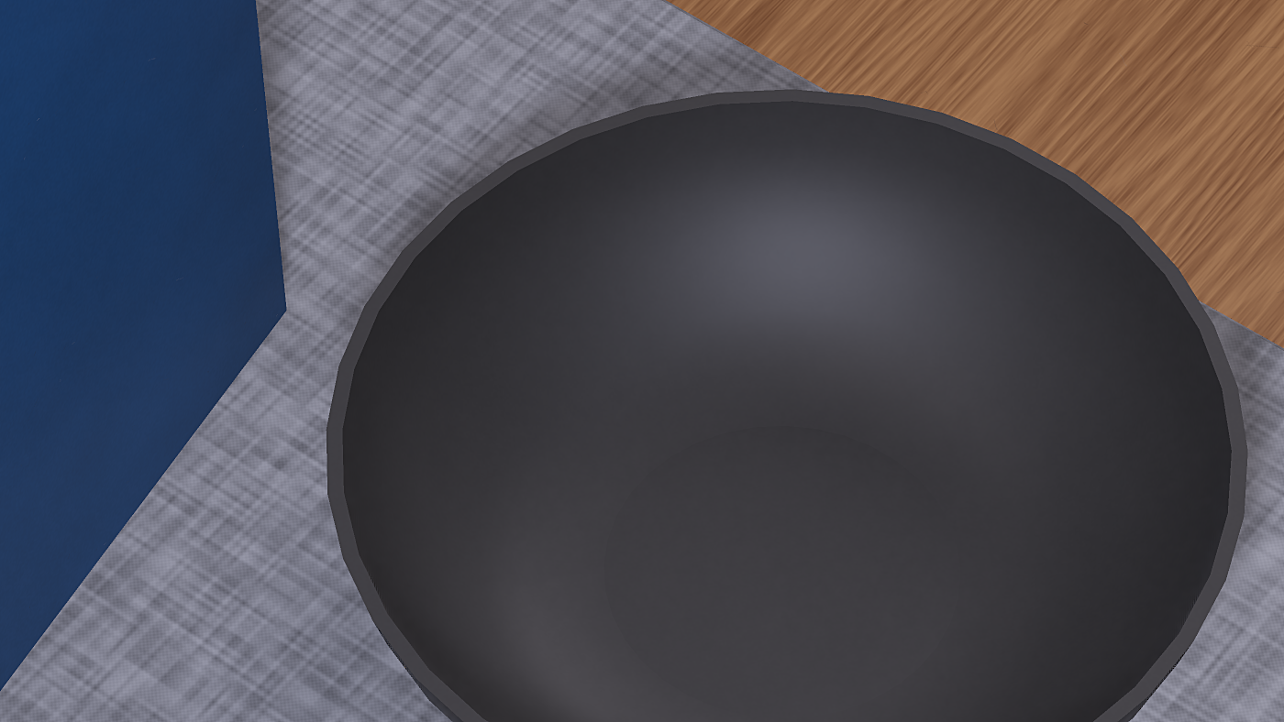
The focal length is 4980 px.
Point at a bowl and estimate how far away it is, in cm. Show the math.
Position in the image: (786, 430)
Edges: (331, 405), (1240, 405)
Size in the image = 1240 − 331 = 909 px
Real size ≈ 16.8 cm
Depth = focal length × real size ÷ size in the image = 4980 × 16.8 ÷ 909 = 92.0 cm
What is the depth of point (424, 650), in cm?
91.2
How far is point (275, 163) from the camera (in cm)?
101.9
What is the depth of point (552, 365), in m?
0.970
